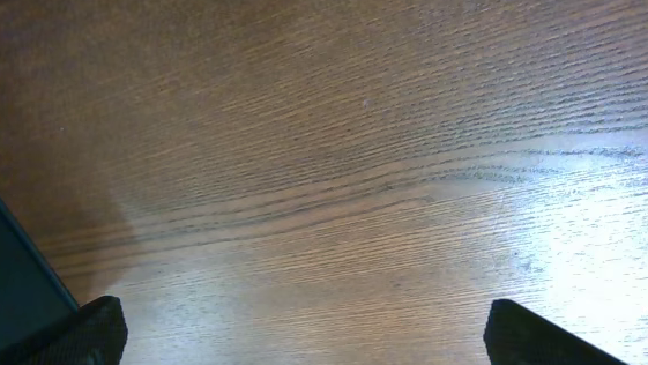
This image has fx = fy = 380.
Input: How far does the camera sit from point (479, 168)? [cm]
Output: roughly 19.5 centimeters
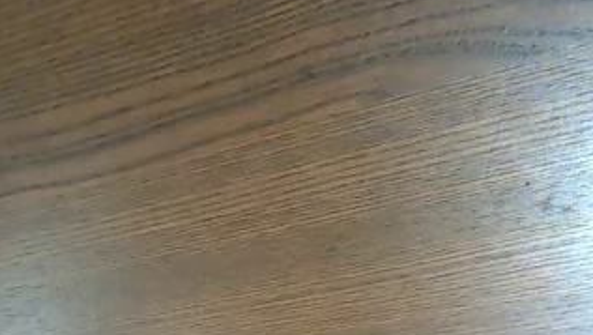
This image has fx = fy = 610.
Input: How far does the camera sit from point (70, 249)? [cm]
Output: roughly 22.8 centimeters
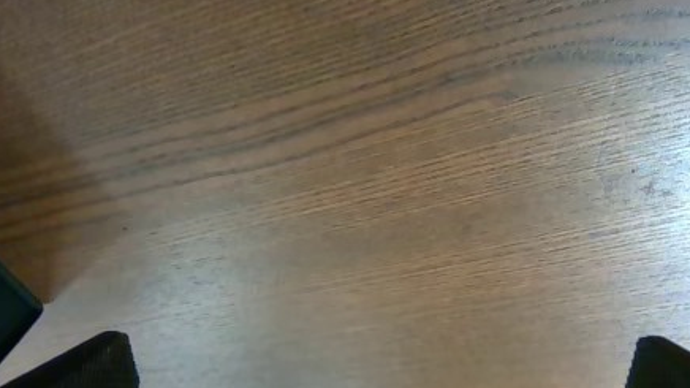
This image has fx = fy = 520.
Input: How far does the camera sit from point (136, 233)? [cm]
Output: roughly 25.6 centimeters
